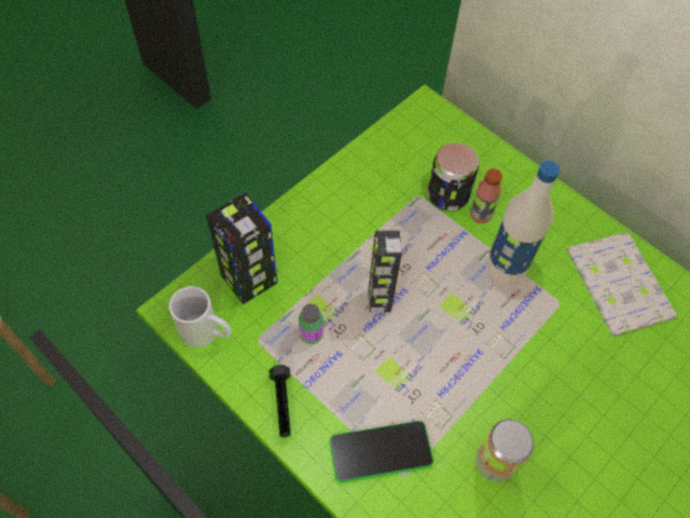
What is the true 3D distance from the bottle at 523,229 to the book at 621,284? Answer in feet. Roughly is fine. Number only.
Answer: 1
What's the distance to the book at 621,284 from the camera position? Answer in feet. Roughly is fine. Number only.
Answer: 4
Camera distance of the jar at 453,176? Answer in feet. Roughly is fine. Number only.
Answer: 4
Going by depth from the camera, is the bottle at 523,229 the nearer one relative to the spot at pixel 589,192? True or false?
Answer: true
what depth is the spot at pixel 670,317 at
Answer in feet. Roughly is fine. Number only.
Answer: 4
